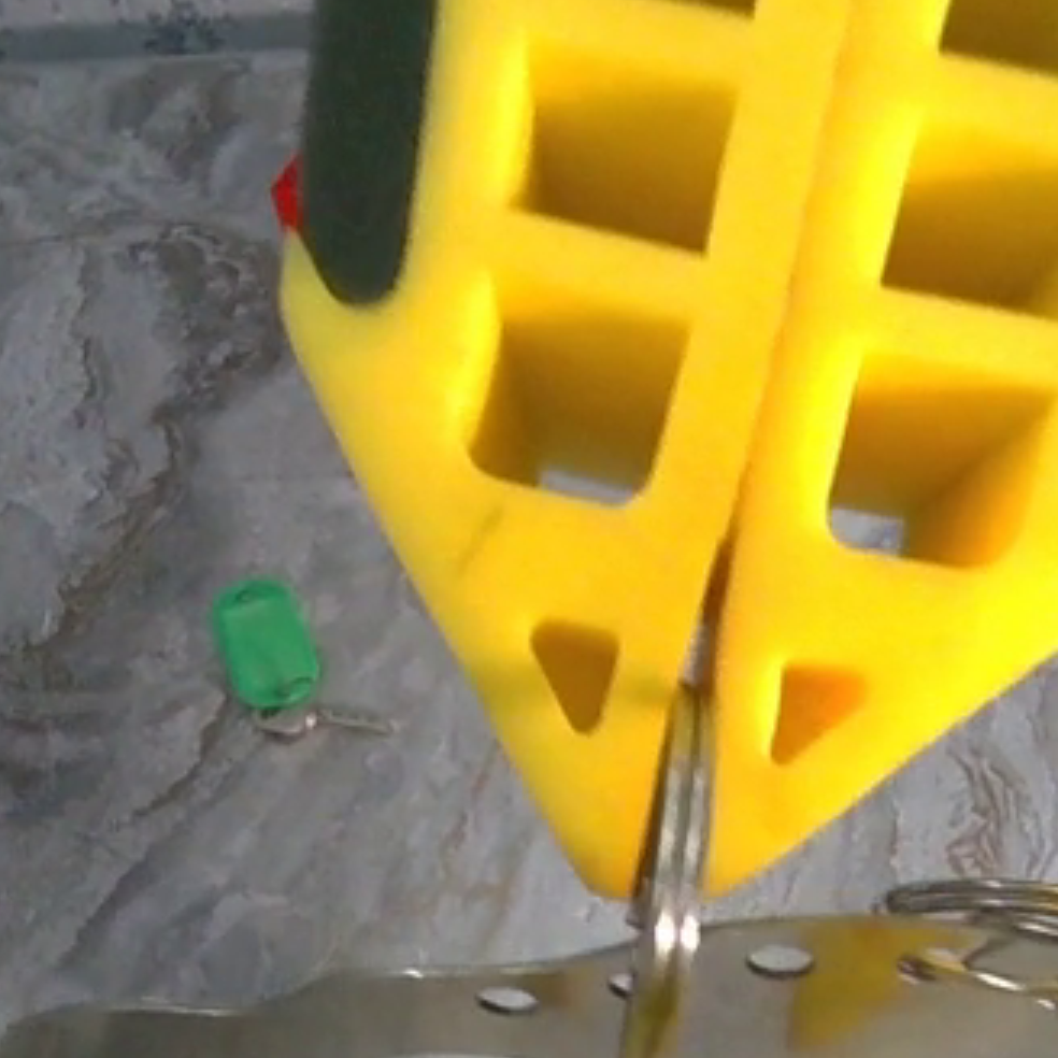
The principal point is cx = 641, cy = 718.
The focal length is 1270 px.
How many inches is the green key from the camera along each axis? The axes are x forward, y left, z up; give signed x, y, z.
(13.2, 3.9, 0.8)
